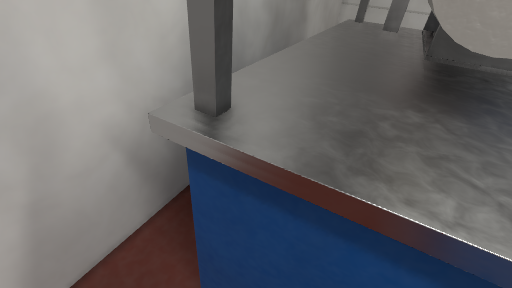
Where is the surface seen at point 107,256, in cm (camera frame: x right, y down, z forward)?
(-71.0, 53.8, 117.2)

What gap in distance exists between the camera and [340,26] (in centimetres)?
170.4

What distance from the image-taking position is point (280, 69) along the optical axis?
835 millimetres

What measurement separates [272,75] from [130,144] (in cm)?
70.7

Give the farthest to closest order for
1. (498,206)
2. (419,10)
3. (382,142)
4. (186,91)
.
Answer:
(419,10) > (186,91) > (382,142) > (498,206)

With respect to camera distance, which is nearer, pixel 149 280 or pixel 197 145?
pixel 197 145

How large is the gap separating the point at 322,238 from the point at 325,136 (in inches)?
8.50

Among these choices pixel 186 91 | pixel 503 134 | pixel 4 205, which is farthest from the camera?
pixel 186 91

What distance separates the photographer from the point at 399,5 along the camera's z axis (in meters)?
1.60

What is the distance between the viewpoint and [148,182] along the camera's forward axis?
4.124 feet

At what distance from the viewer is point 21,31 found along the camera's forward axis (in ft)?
2.11

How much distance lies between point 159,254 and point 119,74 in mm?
850

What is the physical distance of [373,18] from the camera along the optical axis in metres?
3.39

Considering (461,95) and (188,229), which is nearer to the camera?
(461,95)

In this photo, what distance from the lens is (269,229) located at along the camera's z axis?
59.5 cm

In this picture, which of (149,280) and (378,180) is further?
(149,280)

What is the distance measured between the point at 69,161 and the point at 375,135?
0.98 meters

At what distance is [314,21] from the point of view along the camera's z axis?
2.71m

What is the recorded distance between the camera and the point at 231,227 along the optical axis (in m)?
0.68

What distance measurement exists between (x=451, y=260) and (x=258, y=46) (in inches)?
67.29

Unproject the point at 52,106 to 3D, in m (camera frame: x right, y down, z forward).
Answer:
(-0.634, -0.117, 0.764)

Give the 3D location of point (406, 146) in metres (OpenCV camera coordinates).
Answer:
(0.305, 0.005, 0.497)

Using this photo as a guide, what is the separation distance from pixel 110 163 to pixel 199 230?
20.71 inches
